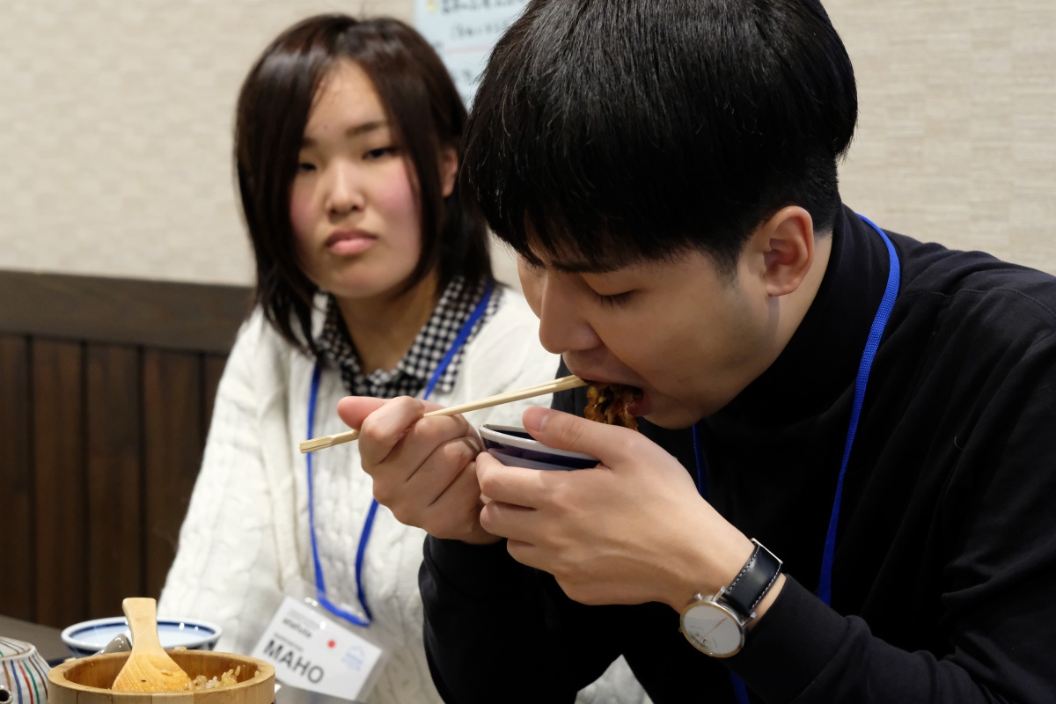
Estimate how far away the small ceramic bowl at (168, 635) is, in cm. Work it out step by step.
Edges: (61, 639), (221, 629)
Physical size: about 18.7 cm
Size in the image = sqrt((221 - 61)^2 + (639 - 629)^2) = 160 px
Focal length: about 1130 px
Depth = focal length * physical size / size in the image = 1130 * 18.7 / 160 = 132.1 cm
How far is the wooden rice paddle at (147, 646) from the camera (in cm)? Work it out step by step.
Edges: (149, 597), (149, 692)
Physical size: about 8.1 cm
Size in the image = 692 - 597 = 95 px
Depth = focal length * physical size / size in the image = 1130 * 8.1 / 95 = 96.3 cm
